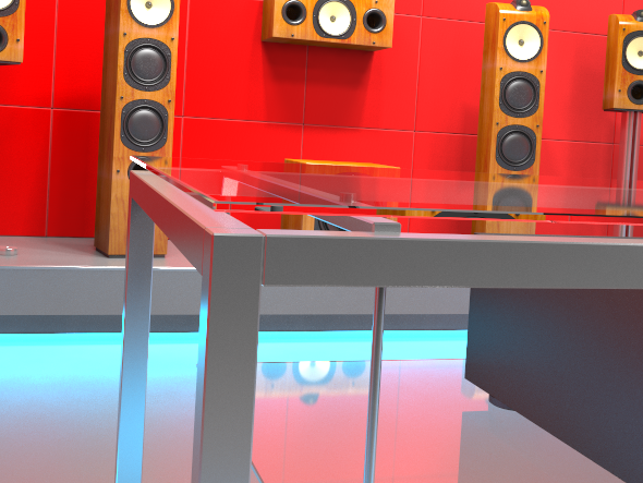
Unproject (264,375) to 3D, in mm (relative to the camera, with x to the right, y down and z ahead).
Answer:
(-56, 133, 978)

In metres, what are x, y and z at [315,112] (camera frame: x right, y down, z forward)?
(-0.03, -0.54, 4.06)

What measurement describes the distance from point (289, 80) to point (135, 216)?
312cm

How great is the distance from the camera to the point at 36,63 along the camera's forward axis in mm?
3758

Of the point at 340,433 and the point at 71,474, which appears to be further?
the point at 71,474

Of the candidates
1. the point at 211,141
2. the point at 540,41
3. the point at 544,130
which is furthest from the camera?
the point at 544,130

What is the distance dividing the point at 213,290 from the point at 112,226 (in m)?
2.97

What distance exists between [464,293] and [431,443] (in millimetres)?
2722

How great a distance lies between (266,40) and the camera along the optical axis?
394 centimetres

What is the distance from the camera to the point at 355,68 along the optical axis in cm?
408

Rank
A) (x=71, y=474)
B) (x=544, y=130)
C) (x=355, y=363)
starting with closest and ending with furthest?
(x=355, y=363) < (x=71, y=474) < (x=544, y=130)

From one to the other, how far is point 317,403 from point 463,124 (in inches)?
137

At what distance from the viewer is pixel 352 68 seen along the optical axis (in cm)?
408

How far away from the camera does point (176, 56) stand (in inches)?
132

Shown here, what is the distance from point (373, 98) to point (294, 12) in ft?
1.62

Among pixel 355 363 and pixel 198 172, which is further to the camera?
pixel 355 363

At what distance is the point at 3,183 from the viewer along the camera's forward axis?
3.78 metres

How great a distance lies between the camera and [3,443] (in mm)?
2211

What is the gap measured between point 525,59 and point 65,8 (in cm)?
185

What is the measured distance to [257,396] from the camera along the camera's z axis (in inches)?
35.6

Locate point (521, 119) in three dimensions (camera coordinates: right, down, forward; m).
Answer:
(0.79, -0.48, 3.73)

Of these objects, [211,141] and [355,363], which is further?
[211,141]

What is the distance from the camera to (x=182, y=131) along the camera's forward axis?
3.93m
